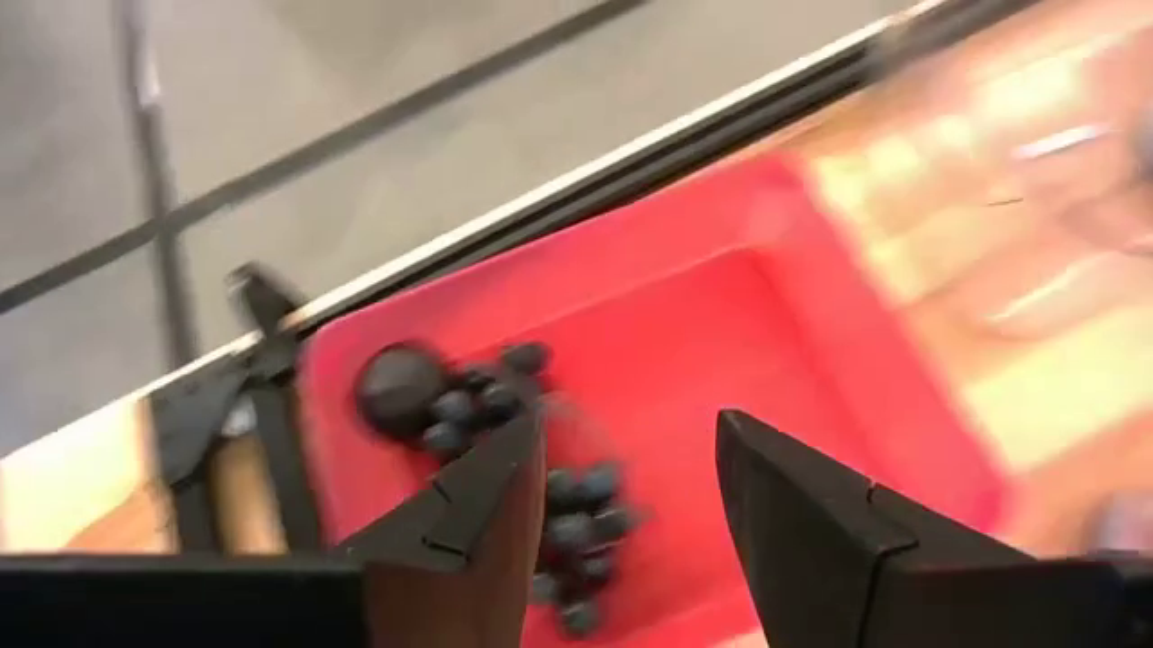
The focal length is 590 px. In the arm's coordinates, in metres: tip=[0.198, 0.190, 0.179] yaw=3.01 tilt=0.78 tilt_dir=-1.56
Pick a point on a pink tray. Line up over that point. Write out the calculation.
Pink tray: at (757, 342)
Going straight down, the gripper lands at: (662, 526)
Error right in the picture ≈ 0.056 m
Error up in the picture ≈ 0.093 m
Picture right, in the arm's axes = (cos(yaw), sin(yaw)) = (cos(3.01), sin(3.01)) = (-0.991, 0.131)
Picture up, in the arm's axes = (-sin(yaw), cos(yaw)) = (-0.131, -0.991)
Move = error right * picture right + error up * picture up = 0.056 * (-0.991, 0.131) + 0.093 * (-0.131, -0.991) = (-0.068, -0.085) m
Goal = tip + move = (0.198, 0.190) + (-0.068, -0.085) = (0.130, 0.105) m
Distance to move = sqrt((-0.068)^2 + (-0.085)^2) = 0.109 m
Lined up before moving (within 0.02 m)? 0.109 >= 0.02, so no
